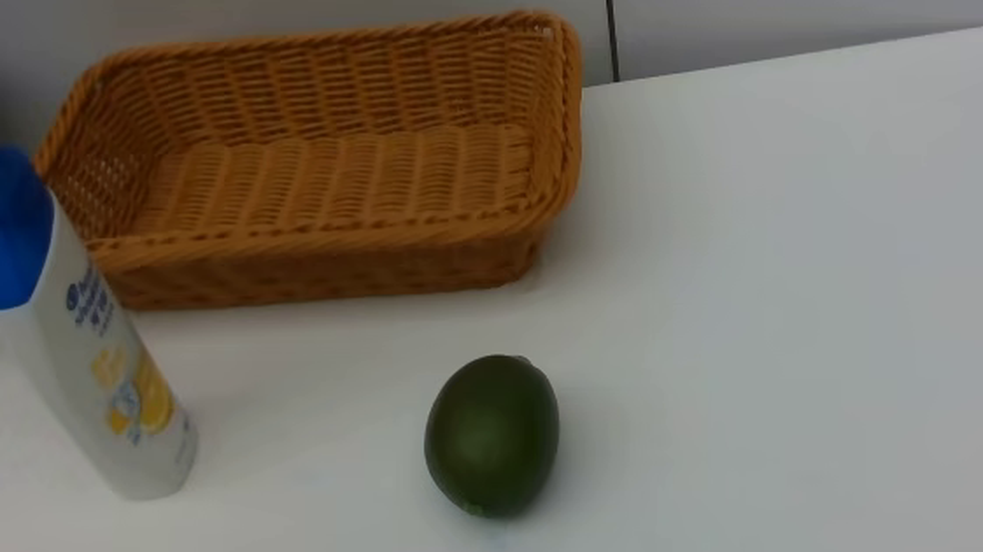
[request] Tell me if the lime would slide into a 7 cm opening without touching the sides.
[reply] yes
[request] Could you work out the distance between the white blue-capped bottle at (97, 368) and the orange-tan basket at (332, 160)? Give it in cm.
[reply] 25.2 cm
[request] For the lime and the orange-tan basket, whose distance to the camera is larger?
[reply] the orange-tan basket
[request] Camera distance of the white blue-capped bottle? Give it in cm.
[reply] 42.2 cm
